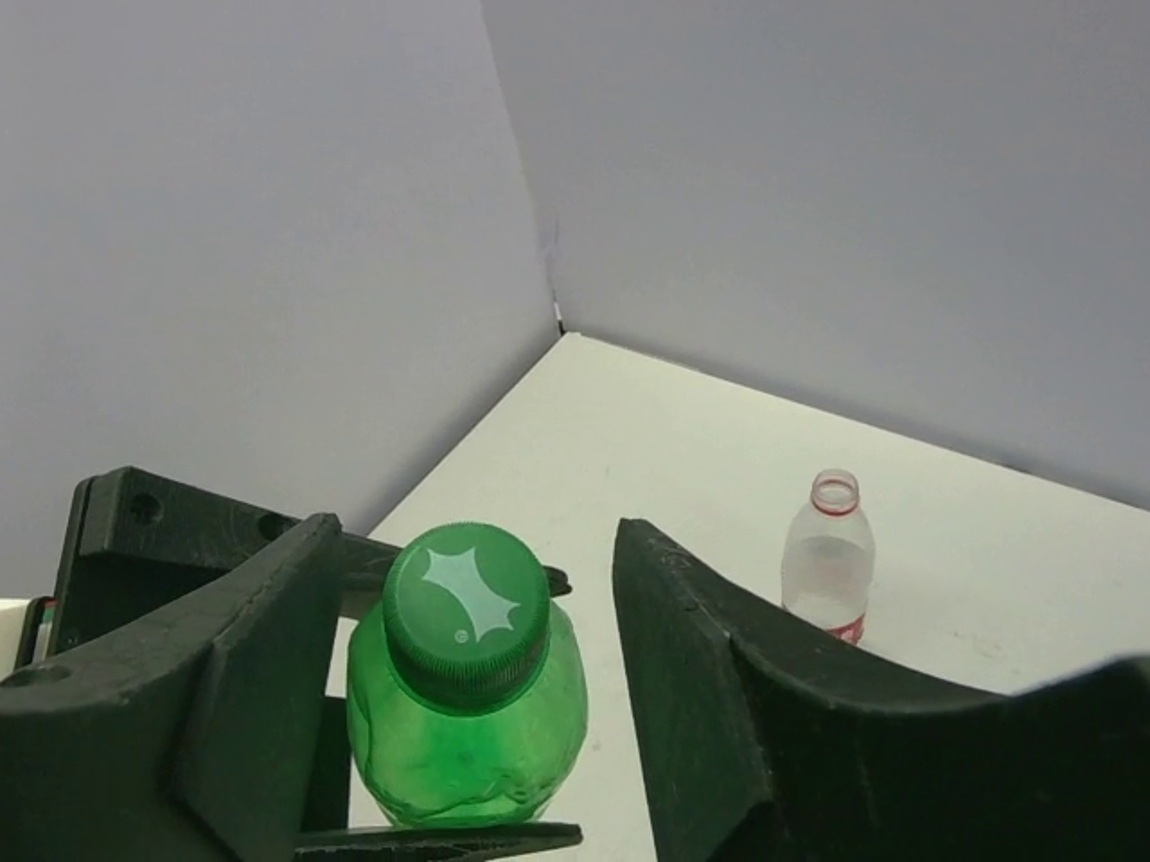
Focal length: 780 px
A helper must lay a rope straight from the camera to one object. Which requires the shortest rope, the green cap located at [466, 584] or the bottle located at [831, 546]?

The green cap.

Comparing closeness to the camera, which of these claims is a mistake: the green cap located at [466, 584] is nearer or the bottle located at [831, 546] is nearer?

The bottle is nearer.

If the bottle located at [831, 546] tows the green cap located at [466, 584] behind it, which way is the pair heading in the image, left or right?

Right.

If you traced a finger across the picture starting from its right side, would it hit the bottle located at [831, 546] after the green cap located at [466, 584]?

No.

